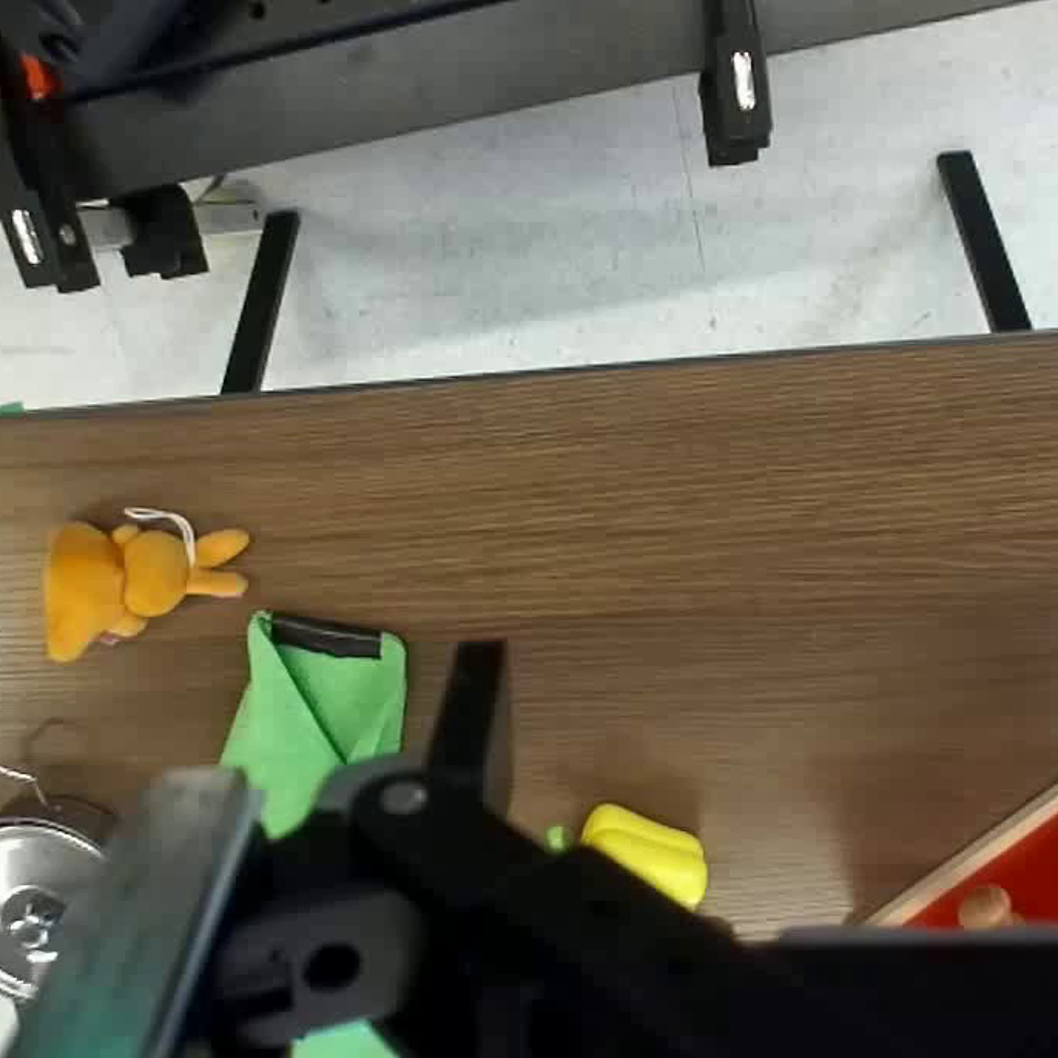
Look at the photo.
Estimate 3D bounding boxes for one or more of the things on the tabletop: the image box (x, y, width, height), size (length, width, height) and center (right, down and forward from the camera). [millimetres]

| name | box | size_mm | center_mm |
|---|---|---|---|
| orange plush toy | [43, 509, 207, 153] | [91, 53, 22] | [-173, 20, 519] |

